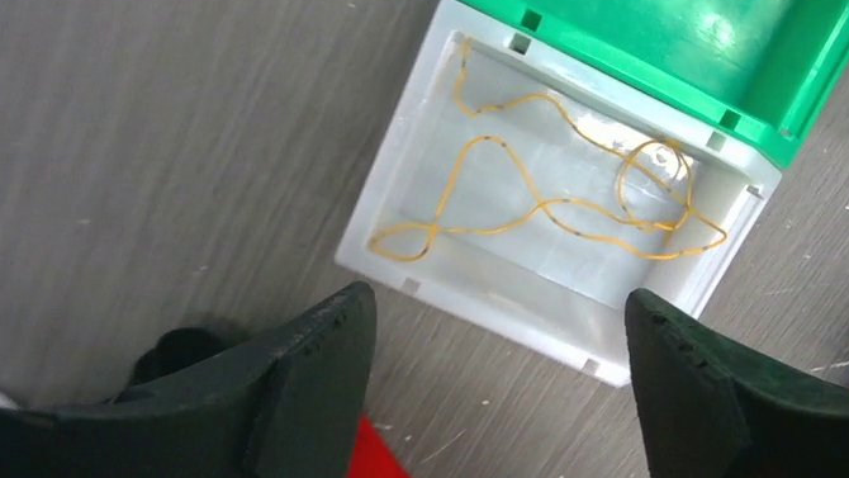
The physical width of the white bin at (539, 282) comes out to 5 inches.
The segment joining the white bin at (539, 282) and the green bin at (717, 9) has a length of 7 inches.
